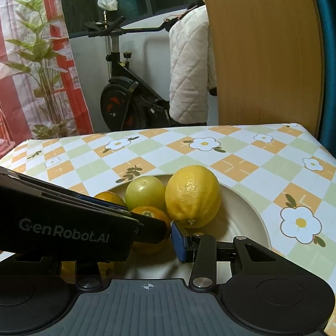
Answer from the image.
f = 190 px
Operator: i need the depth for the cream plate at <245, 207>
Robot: Around 6.9 inches.
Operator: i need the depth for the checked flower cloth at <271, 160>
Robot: Around 11.1 inches.
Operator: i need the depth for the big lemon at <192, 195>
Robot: Around 6.3 inches.
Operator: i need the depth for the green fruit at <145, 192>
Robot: Around 7.4 inches.
